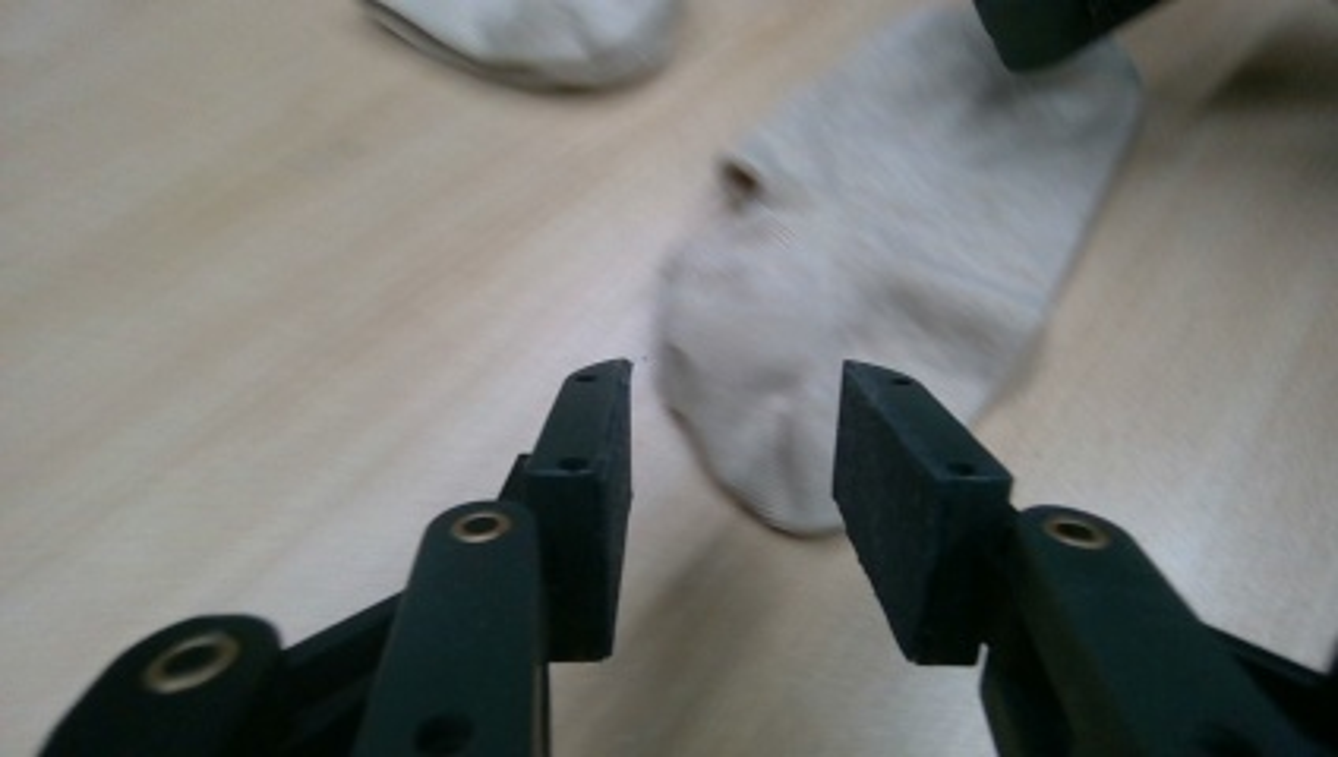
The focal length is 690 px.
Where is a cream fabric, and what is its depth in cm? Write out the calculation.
Position in the image: (885, 244)
Edge pixels: (770, 117), (1016, 362)
Size in the image = sqrt((1016 - 770)^2 + (362 - 117)^2) = 347 px
Physical size: about 8.6 cm
Depth = focal length * physical size / size in the image = 690 * 8.6 / 347 = 17.1 cm
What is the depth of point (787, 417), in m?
0.136
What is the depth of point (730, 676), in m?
0.121
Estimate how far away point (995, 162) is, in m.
0.183
